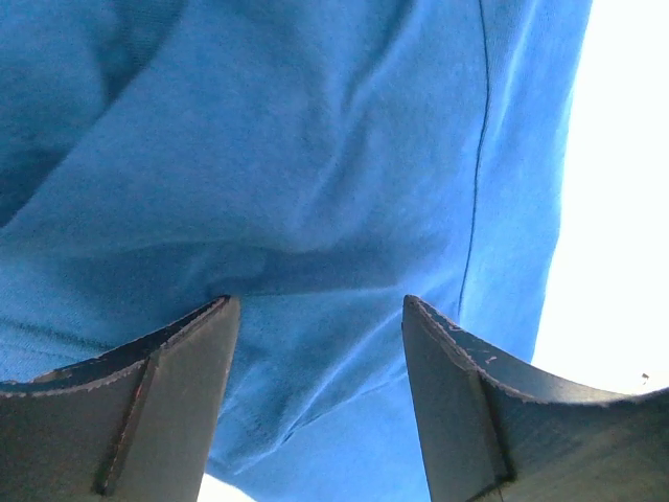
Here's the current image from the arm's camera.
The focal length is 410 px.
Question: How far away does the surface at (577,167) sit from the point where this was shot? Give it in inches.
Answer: I'd say 9.0 in.

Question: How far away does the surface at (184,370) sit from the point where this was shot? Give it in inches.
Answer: I'd say 4.0 in.

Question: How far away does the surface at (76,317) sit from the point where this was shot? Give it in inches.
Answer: I'd say 4.7 in.

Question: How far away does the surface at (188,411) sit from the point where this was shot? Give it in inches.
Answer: I'd say 4.1 in.

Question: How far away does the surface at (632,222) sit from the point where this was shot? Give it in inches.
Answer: I'd say 12.3 in.

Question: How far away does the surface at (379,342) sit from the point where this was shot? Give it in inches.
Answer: I'd say 7.6 in.

